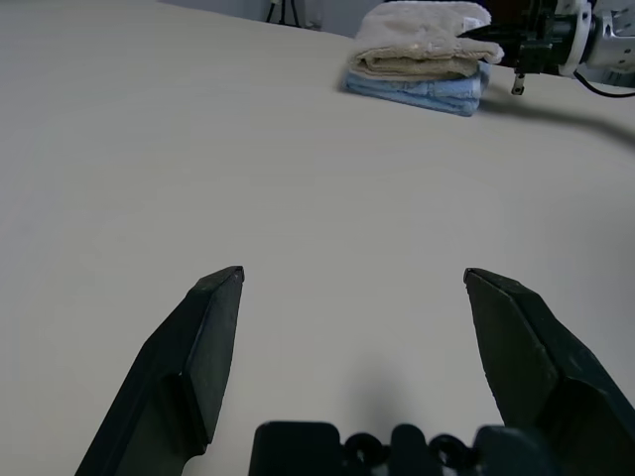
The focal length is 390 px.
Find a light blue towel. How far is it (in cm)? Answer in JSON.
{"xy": [454, 96], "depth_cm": 51.4}
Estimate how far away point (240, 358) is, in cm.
21.1
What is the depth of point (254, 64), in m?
0.661
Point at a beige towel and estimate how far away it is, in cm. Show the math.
Position in the image: (407, 42)
Endpoints: (355, 41), (478, 41)
Span in pixels = 478 - 355 = 123 px
True span ~ 16.2 cm
Distance from the camera = focal length * true span / span in pixels = 390 * 16.2 / 123 = 51.4 cm
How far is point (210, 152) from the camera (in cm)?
40.1
